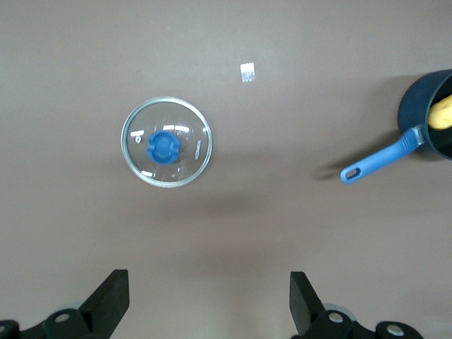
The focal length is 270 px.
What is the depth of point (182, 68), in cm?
49.8
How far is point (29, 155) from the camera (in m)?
0.517
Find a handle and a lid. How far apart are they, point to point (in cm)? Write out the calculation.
Handle: pixel (412, 139), depth ≈ 48.7 cm
Lid: pixel (167, 134), depth ≈ 48.5 cm
Gap in the image plane ≈ 43.8 cm
Depth gap = 48.7 - 48.5 = 0.2 cm
Distance = √(gap in the image plane² + depth gap²) = √(43.8² + 0.2²) = 43.8 cm
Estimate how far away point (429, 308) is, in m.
0.660
